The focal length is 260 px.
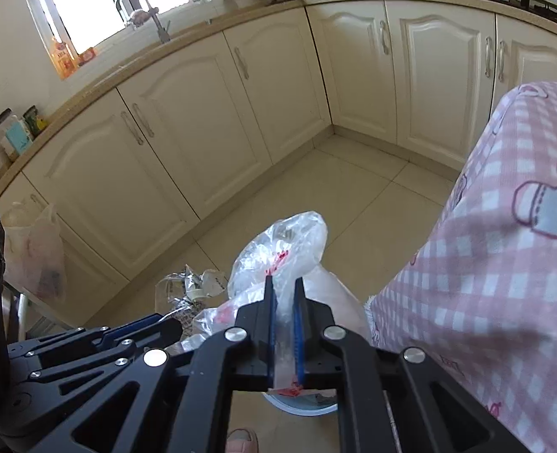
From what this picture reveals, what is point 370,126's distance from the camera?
115.4 cm

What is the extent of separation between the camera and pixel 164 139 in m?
0.83

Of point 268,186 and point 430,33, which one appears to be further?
point 268,186

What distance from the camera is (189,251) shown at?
1.12 metres

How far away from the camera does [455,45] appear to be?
0.54 m

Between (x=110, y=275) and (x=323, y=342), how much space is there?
113.5 cm

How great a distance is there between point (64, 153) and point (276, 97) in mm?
882

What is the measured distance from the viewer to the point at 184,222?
1.06 meters

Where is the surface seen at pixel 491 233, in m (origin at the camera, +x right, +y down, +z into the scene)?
(0.117, 0.005, 0.107)

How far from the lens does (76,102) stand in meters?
0.56

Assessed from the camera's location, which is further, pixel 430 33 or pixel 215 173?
pixel 215 173

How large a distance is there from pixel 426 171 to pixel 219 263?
1.01 meters

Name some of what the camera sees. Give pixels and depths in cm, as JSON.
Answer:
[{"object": "thin plastic bag", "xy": [282, 249], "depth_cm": 16.0}]

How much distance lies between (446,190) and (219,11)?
5.103 ft

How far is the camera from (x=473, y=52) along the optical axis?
50.3cm

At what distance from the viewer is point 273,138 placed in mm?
1150

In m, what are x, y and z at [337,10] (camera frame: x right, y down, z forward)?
(0.242, -0.880, 0.768)
